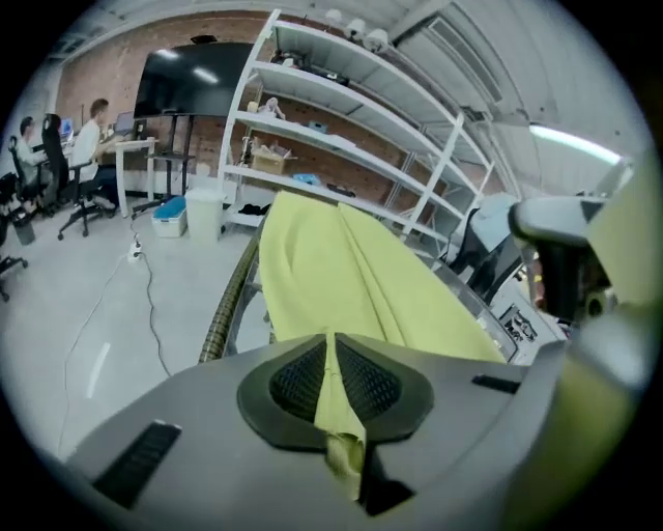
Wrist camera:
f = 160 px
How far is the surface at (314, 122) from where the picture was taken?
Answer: 96 centimetres
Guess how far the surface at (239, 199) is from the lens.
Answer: 166 centimetres
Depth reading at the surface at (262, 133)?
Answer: 135 centimetres
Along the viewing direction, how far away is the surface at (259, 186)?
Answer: 167 centimetres
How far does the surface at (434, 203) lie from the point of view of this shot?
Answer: 223 centimetres
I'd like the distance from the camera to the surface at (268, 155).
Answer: 104 centimetres
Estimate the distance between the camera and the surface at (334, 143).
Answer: 106 centimetres
